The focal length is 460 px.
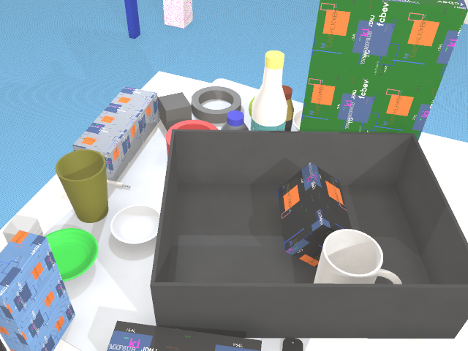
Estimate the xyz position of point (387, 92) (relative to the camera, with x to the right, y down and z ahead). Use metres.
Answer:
(0.251, -0.136, 0.760)

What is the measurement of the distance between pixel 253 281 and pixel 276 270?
0.041 m

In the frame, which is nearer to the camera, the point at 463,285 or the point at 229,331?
the point at 463,285

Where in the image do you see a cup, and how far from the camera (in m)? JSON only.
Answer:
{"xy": [86, 190], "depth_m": 0.701}

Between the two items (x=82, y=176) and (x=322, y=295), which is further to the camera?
(x=82, y=176)

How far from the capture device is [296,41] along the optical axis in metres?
3.061

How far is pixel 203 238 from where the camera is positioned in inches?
29.14

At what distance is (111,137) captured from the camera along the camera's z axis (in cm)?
81.9

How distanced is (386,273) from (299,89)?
2127mm

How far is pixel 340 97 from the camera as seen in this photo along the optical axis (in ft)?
2.572

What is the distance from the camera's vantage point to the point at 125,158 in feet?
2.790

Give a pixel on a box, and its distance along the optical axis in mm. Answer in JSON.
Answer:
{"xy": [121, 129], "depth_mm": 837}

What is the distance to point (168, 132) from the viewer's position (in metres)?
0.867

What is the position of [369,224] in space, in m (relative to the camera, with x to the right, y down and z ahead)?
(0.226, 0.082, 0.773)

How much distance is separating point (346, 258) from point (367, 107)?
0.887 feet

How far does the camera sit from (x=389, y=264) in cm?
71.5

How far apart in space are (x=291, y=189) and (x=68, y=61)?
2.416m

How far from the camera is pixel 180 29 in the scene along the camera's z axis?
3.135 meters

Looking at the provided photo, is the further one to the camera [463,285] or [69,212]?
[69,212]
